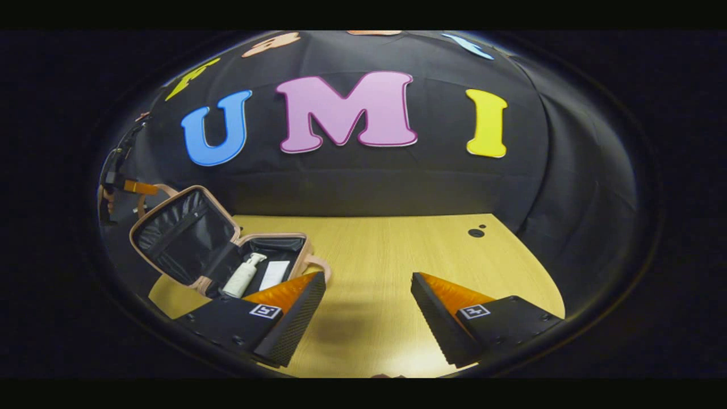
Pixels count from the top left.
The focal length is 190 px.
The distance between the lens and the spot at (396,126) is 17 inches.
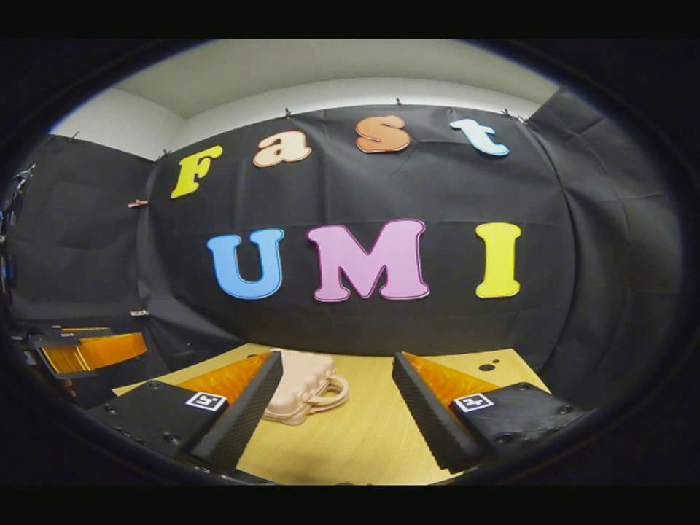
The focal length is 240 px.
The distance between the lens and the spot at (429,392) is 4 inches.
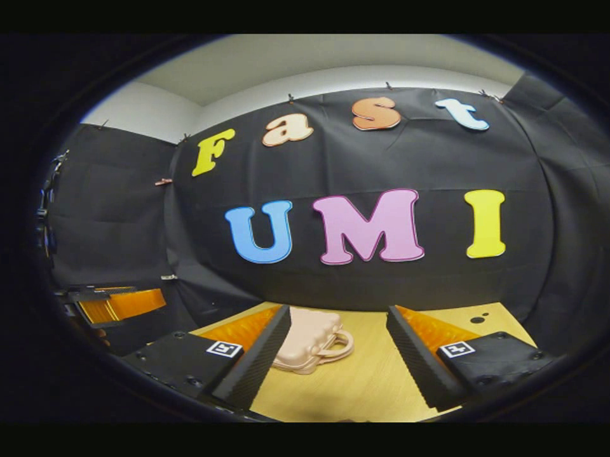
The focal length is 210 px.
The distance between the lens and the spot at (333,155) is 28 inches.
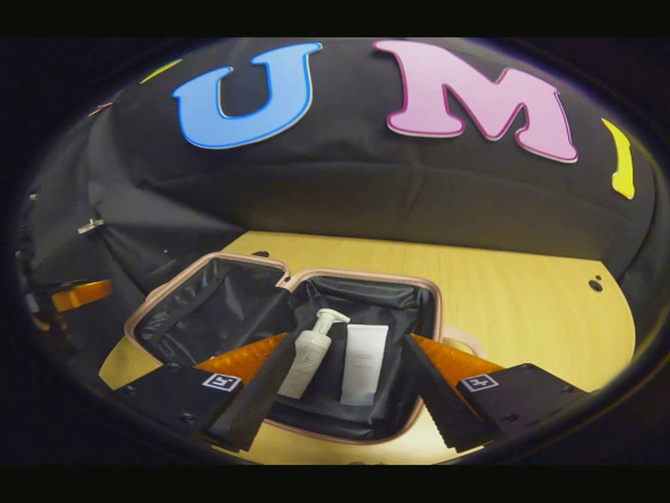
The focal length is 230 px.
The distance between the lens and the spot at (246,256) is 15 inches.
